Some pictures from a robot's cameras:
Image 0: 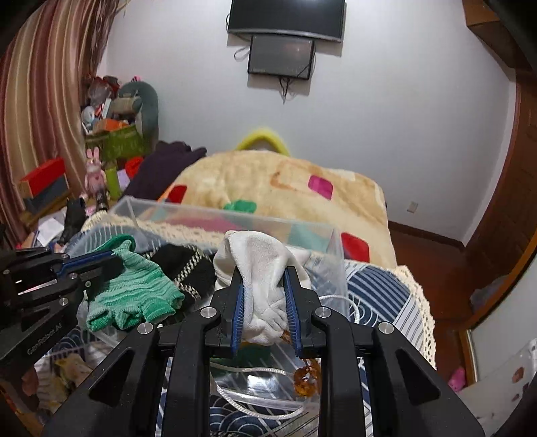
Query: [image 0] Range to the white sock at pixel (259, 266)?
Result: approx. 101 mm
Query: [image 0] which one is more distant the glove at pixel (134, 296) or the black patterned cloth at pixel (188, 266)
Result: the black patterned cloth
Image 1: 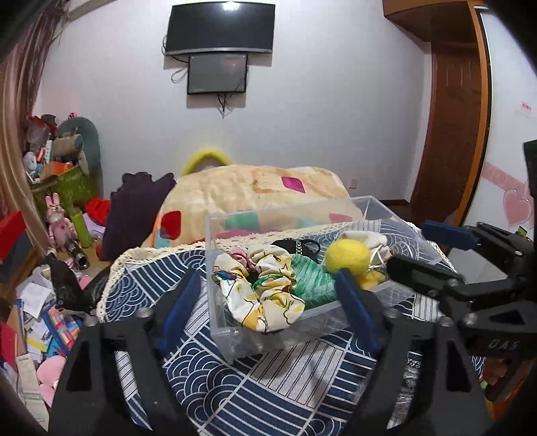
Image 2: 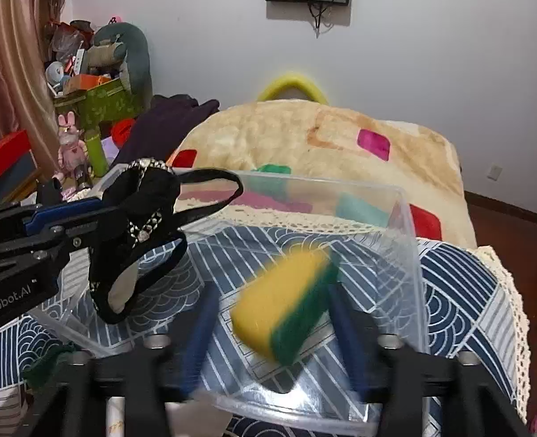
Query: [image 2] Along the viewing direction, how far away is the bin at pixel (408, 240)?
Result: approx. 149 mm
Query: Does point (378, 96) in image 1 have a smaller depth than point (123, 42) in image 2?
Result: nope
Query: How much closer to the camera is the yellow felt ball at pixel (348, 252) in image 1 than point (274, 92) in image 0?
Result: 994 mm
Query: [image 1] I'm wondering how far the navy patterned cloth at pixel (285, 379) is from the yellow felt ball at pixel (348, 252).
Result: approx. 138 mm
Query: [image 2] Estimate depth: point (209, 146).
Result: approx. 606 mm
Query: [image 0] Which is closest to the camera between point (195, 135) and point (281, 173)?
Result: point (281, 173)
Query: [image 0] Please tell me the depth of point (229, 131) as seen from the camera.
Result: approx. 1402 mm
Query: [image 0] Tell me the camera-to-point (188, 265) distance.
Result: approx. 204 mm
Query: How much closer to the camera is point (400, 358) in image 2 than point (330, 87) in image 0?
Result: 1009 mm
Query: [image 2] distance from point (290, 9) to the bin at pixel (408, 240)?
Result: approx. 1387 mm
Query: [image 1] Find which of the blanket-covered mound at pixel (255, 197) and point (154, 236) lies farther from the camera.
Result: the blanket-covered mound at pixel (255, 197)
